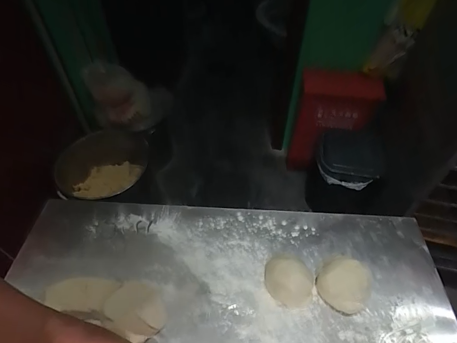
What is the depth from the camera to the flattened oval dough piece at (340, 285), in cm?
51.3
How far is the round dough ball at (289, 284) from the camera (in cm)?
51.4
